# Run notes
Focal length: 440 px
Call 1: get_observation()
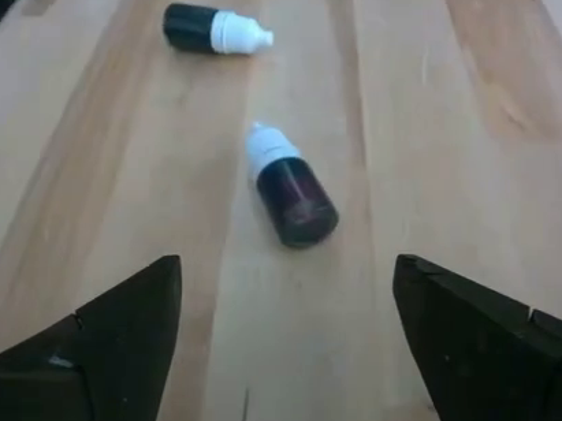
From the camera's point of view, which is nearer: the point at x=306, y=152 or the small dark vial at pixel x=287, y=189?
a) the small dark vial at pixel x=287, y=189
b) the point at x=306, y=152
a
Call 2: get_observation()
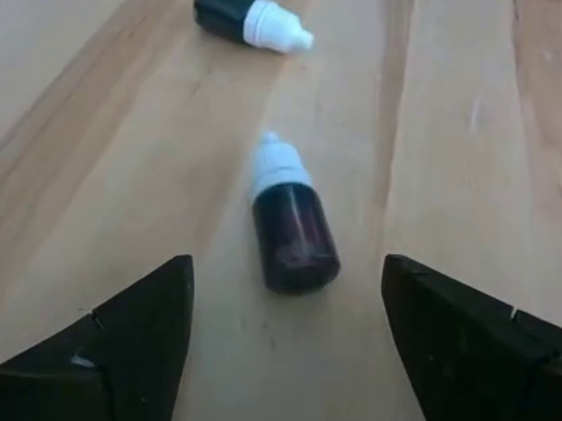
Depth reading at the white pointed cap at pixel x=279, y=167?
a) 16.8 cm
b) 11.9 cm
b
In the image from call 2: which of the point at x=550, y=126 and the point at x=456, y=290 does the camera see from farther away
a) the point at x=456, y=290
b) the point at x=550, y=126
b
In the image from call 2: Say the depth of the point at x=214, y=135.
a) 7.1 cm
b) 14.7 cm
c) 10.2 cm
b
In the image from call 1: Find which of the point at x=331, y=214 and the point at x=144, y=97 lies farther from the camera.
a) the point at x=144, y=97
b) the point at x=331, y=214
a
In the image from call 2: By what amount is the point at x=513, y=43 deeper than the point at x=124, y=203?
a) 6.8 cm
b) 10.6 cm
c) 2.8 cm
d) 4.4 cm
a
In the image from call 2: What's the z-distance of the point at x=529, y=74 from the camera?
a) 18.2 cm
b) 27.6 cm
a
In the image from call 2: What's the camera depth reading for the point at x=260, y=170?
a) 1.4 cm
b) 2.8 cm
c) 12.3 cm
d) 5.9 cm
c
